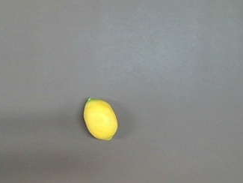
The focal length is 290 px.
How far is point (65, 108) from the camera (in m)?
0.61
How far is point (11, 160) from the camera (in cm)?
63.0
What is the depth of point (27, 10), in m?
0.58
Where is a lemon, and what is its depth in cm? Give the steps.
Position in the image: (101, 120)
Endpoints: (98, 138), (103, 100)
Size in pixels = √((103 − 98)² + (138 − 100)²) = 38 px
Physical size ≈ 7.5 cm
Distance = focal length × physical size / size in pixels = 290 × 7.5 / 38 = 57.2 cm
